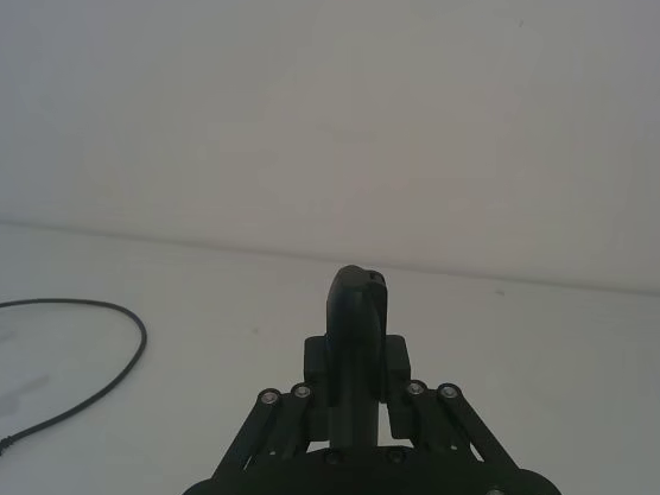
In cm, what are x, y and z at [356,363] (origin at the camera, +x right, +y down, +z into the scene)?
(0.9, 3.7, 15.0)

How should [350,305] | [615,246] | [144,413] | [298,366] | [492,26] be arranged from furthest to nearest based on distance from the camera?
[615,246]
[492,26]
[298,366]
[144,413]
[350,305]

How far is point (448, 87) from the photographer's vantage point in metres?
0.508

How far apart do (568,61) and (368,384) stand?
18.19 inches

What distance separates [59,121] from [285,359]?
0.463 m

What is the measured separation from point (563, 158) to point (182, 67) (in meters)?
0.452

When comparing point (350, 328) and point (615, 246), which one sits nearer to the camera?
point (350, 328)

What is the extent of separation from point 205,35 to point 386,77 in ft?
0.701

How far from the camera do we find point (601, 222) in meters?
0.531

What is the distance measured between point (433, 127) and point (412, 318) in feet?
0.706

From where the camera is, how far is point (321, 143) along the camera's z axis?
56.2 cm

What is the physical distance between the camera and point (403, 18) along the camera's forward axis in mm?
491

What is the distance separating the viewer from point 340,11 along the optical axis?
1.644ft

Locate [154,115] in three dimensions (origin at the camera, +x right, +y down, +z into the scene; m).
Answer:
(-0.221, -0.166, 0.594)

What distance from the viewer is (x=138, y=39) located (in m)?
0.559

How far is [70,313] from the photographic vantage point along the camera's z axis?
0.494 m

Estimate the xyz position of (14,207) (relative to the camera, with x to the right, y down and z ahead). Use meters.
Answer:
(-0.475, -0.061, 0.705)

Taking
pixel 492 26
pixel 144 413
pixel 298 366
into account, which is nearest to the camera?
pixel 144 413

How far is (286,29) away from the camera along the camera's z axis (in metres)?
0.519

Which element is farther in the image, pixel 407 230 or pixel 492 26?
pixel 407 230

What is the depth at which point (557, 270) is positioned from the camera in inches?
22.19

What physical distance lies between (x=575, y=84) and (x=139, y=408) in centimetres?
51.6
